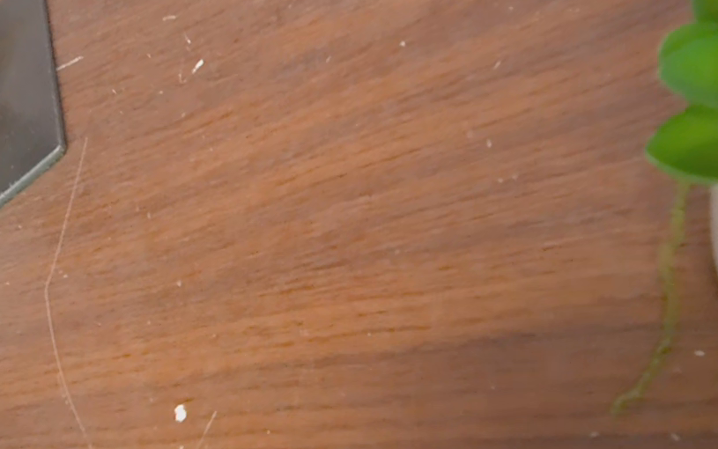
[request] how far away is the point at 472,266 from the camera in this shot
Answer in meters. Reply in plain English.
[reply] Looks like 0.17m.
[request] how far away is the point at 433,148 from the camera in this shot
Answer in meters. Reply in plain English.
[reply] Looks like 0.18m.
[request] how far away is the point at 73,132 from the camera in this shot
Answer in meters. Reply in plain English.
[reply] Looks like 0.26m.
